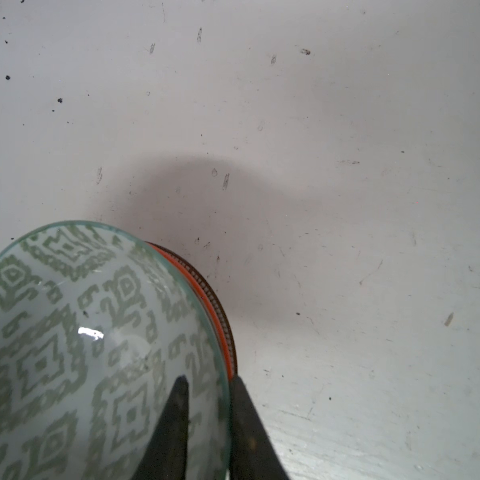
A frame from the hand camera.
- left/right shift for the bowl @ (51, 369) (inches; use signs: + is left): 3
